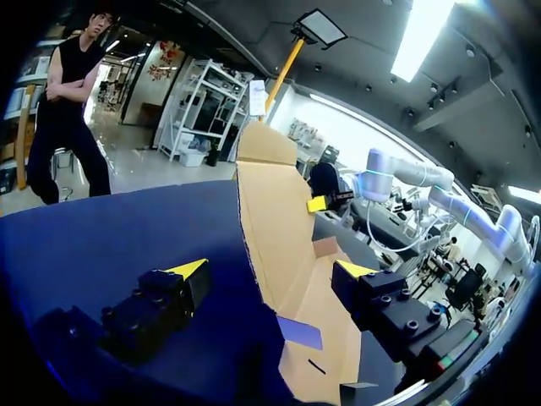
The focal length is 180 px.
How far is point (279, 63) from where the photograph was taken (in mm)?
3809

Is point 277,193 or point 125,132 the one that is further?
point 125,132

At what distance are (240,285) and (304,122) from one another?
5013 mm

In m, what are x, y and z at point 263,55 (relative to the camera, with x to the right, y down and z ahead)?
(-0.213, -3.548, 3.391)

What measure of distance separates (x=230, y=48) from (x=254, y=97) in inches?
147.04

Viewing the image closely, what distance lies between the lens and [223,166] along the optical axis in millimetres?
3671

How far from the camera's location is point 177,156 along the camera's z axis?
2825mm

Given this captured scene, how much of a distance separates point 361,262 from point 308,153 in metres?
4.431

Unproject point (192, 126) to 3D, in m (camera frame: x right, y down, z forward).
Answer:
(-1.344, -1.213, 2.634)

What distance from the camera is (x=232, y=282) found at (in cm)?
25.9

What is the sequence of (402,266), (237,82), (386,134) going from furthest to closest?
(386,134)
(237,82)
(402,266)

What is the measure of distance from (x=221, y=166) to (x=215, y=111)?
3.776ft

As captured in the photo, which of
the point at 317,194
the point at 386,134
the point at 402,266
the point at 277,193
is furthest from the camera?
the point at 386,134

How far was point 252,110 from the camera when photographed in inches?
37.84

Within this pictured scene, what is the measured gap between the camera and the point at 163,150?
2722 millimetres

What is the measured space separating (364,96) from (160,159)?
16.034ft

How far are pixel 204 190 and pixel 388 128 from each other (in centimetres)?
479.9

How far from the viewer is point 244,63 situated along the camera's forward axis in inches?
146.22

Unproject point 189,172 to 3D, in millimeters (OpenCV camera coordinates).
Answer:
(-1297, -400, 2596)

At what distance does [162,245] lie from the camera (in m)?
0.255

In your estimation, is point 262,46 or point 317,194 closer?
point 317,194

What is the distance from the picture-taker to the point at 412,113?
10.304ft
